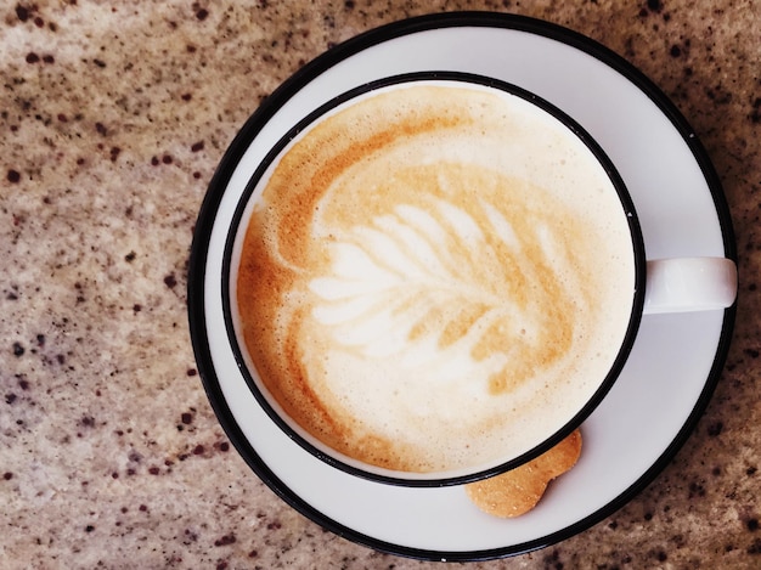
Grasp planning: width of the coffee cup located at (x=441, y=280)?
Roughly 0.107 metres.
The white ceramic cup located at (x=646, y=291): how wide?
0.100 metres, roughly.
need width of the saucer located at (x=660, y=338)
Around 0.155 metres, I'd say.
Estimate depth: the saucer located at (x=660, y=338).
About 0.329 metres.
